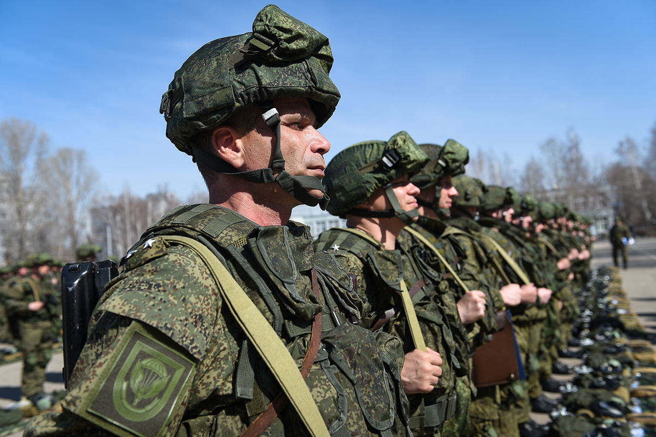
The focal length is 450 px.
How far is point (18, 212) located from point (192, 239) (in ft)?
156

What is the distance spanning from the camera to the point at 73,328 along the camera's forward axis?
1.41 meters

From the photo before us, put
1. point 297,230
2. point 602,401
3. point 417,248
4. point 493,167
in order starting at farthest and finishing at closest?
point 493,167, point 602,401, point 417,248, point 297,230

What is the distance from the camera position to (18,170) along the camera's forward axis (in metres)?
41.0

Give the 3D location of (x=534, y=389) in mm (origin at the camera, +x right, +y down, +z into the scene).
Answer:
(3437, 2854, 7531)

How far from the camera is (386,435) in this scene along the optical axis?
165cm

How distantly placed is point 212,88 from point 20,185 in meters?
48.0

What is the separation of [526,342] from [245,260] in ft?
20.5

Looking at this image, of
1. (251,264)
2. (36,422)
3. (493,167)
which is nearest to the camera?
(36,422)

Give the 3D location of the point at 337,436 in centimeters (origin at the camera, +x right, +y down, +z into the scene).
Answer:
(3, 71, 148)

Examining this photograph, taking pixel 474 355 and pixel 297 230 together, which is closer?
pixel 297 230

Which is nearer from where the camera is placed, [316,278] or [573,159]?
[316,278]

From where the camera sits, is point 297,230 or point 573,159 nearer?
point 297,230

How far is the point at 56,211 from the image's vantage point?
145ft

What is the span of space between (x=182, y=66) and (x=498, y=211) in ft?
25.0

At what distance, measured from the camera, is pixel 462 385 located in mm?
3525

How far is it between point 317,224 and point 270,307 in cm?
872

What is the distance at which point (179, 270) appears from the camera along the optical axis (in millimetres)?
1315

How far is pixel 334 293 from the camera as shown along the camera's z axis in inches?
79.4

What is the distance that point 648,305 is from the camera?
14.3m

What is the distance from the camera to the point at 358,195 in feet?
11.3

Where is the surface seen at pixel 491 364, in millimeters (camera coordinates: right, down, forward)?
(1649, 1467, 4555)

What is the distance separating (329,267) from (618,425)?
4962 millimetres
